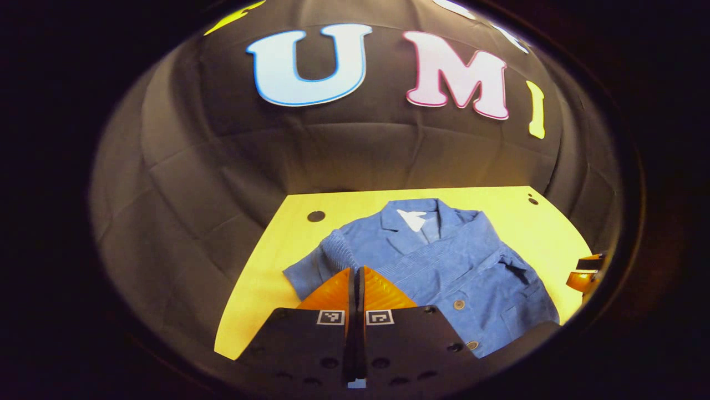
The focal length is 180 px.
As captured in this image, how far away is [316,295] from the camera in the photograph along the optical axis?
0.096 meters

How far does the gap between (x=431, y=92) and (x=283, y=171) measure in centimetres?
52.9

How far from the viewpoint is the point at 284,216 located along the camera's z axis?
0.525 metres

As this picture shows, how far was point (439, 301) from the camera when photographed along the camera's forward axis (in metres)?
0.232

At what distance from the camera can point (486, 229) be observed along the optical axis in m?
0.350

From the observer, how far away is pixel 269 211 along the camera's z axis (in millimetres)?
653

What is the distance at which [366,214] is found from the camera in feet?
1.671

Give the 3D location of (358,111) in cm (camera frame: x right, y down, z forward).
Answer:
(0.8, -27.6, 40.8)

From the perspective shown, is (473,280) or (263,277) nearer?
(473,280)

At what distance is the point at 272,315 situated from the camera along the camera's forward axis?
0.066m

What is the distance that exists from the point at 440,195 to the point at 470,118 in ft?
1.048

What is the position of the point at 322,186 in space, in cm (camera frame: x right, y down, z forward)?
(-11.3, -7.3, 60.9)

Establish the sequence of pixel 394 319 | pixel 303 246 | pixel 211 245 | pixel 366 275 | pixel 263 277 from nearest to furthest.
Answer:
pixel 394 319, pixel 366 275, pixel 263 277, pixel 303 246, pixel 211 245

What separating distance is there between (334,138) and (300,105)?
0.147 meters

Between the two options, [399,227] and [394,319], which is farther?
[399,227]

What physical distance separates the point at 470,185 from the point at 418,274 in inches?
21.01

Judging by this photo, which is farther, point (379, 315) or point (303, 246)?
point (303, 246)

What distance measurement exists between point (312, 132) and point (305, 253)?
362 mm

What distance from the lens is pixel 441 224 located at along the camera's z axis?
0.416 m

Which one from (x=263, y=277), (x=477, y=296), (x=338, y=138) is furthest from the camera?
(x=338, y=138)

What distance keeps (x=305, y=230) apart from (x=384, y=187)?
319 millimetres

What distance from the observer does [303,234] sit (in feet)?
1.473

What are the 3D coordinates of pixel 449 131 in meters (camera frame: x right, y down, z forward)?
(0.287, -0.252, 0.444)
